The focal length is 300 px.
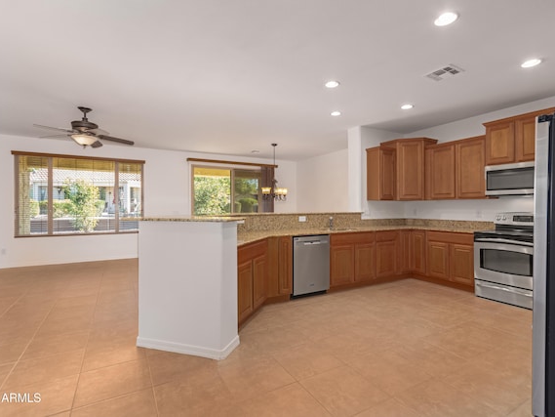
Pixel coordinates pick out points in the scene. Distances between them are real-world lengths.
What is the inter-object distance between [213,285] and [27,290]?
12.6ft

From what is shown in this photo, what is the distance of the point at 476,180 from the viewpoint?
434cm

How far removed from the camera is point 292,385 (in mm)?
2088

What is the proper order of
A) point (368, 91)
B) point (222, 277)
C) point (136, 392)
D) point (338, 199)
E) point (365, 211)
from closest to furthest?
1. point (136, 392)
2. point (222, 277)
3. point (368, 91)
4. point (365, 211)
5. point (338, 199)

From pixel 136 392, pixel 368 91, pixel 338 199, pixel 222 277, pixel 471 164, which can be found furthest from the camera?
pixel 338 199

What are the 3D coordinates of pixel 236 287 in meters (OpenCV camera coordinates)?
(-0.38, 0.73, 2.75)

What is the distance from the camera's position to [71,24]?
2375 millimetres

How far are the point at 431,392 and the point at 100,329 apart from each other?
10.2 ft

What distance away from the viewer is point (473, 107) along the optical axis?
4.28m

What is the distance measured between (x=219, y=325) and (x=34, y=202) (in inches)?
241

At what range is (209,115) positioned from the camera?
189 inches

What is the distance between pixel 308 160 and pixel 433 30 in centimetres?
667

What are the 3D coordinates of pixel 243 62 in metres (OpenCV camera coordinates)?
(-0.34, -1.46, 2.96)

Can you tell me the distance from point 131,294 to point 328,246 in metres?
2.96

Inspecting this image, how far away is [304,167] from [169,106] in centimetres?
544

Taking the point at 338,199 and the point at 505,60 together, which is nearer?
the point at 505,60

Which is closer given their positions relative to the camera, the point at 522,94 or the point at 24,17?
the point at 24,17

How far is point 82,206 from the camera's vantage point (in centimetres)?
672

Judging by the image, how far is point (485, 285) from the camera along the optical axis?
3943 mm

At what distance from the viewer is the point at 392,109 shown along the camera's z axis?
14.5ft

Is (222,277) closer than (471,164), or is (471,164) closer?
(222,277)

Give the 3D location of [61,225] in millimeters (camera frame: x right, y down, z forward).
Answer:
(-4699, 362, 6548)

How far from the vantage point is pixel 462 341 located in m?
2.71
